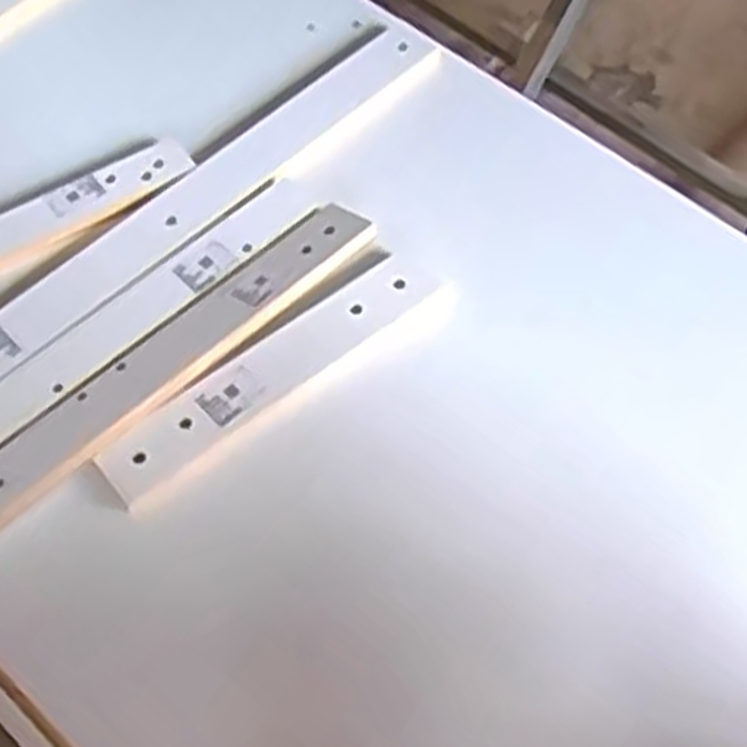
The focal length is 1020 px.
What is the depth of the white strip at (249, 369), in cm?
91.7
